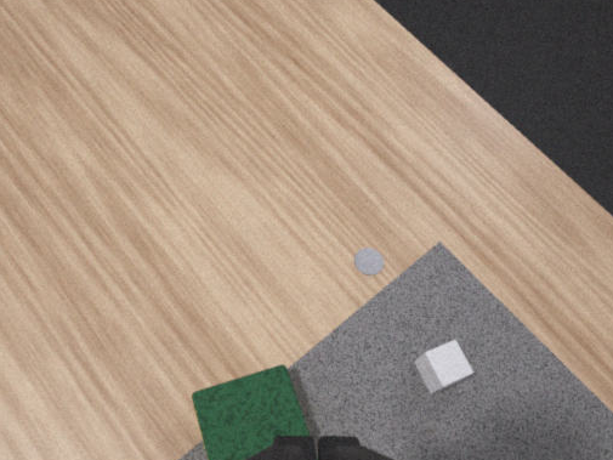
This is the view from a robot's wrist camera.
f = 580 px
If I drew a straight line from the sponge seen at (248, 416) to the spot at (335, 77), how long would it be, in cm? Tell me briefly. It comes to 34.5 centimetres.
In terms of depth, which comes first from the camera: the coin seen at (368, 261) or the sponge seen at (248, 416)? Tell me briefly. That's the sponge.
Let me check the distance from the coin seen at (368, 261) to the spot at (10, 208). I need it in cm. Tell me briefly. roughly 29.8 centimetres
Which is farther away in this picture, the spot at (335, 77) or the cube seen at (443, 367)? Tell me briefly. The spot at (335, 77) is further away.
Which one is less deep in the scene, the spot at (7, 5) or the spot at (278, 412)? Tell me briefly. The spot at (278, 412) is closest.
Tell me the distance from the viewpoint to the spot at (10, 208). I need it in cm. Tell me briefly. I'd say 46.6 centimetres.
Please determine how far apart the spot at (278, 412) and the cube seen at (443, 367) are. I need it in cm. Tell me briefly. Around 12.7 centimetres, point to point.
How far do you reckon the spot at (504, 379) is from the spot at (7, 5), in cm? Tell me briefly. I get 57.2 centimetres.
